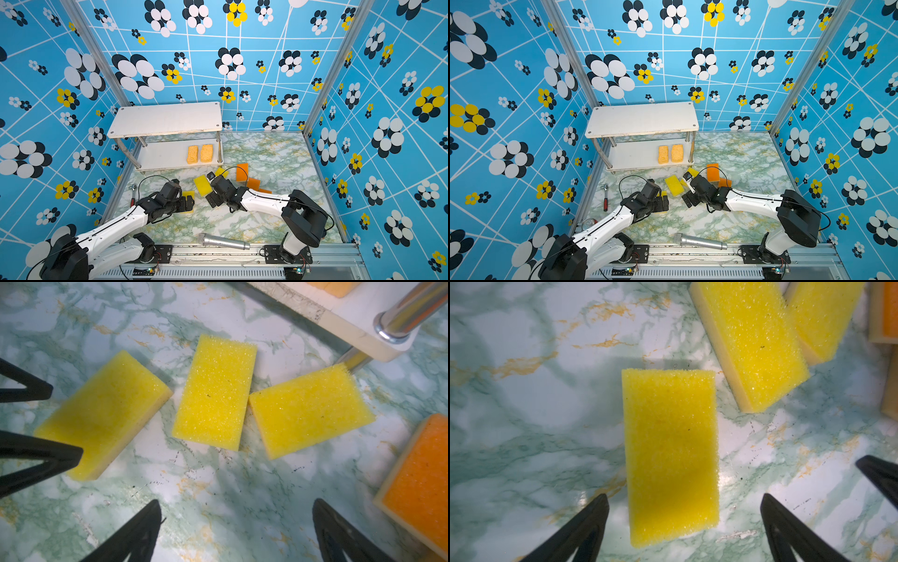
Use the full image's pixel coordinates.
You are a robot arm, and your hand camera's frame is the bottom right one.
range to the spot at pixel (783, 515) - 7.5 centimeters.
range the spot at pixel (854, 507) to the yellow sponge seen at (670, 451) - 26.7 centimeters.
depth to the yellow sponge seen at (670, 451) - 11.2 centimeters.
